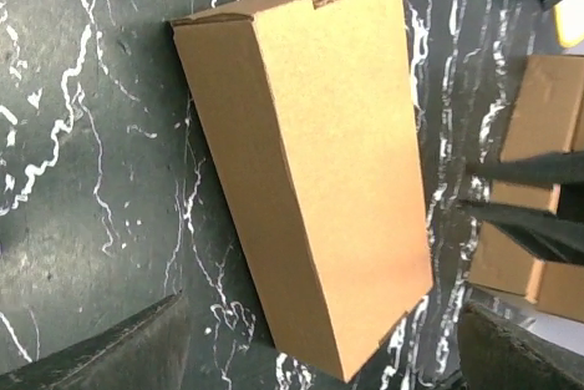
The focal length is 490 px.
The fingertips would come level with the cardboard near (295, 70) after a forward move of 85 mm.
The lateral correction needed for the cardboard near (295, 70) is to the left.
